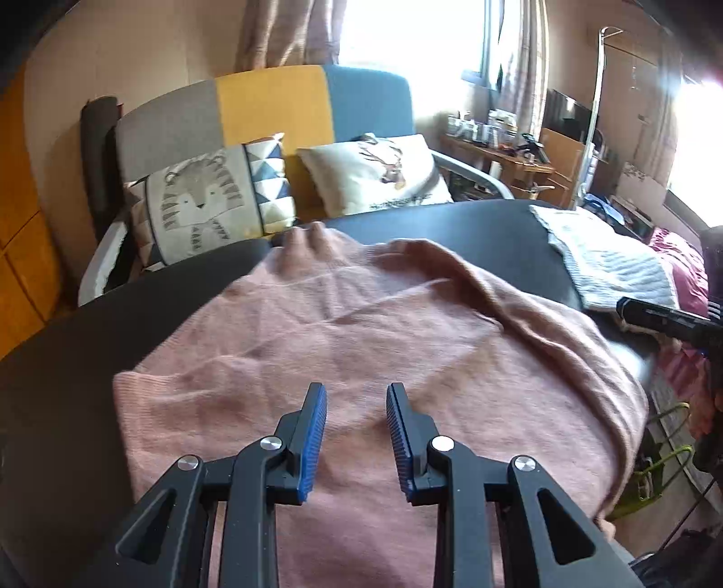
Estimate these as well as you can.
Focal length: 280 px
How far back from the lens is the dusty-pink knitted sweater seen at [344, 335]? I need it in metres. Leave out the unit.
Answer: 0.252
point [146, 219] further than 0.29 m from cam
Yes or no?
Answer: Yes.
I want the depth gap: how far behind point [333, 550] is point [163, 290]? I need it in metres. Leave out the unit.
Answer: 0.207
